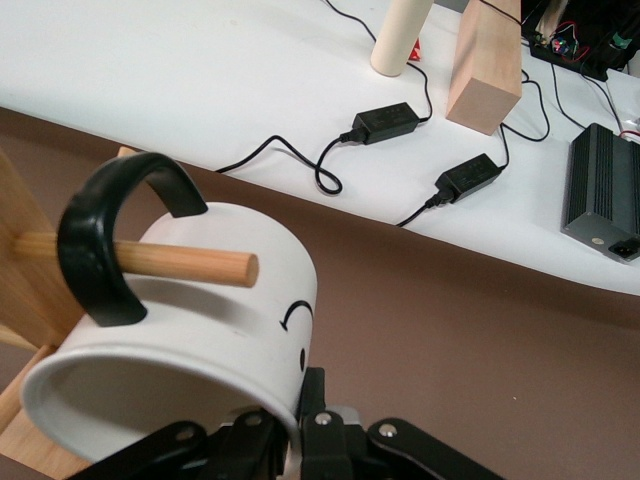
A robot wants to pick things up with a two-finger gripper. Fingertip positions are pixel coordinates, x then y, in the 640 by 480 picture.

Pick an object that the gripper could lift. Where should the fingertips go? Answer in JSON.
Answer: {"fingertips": [[448, 166], [481, 197]]}

